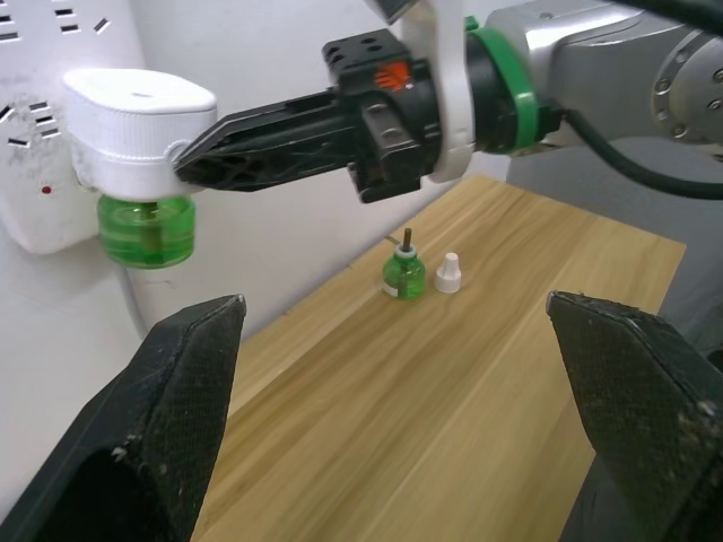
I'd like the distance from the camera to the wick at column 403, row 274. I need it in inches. Roughly 18.4 in from the viewpoint.
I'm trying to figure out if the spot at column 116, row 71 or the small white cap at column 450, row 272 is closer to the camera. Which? The spot at column 116, row 71 is nearer.
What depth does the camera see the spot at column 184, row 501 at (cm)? Roughly 6.8 cm from the viewpoint.
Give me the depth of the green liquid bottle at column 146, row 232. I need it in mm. 203 mm or so.
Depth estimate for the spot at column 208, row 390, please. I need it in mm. Estimated at 78 mm.
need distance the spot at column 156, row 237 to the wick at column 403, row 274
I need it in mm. Around 298 mm, point to point.
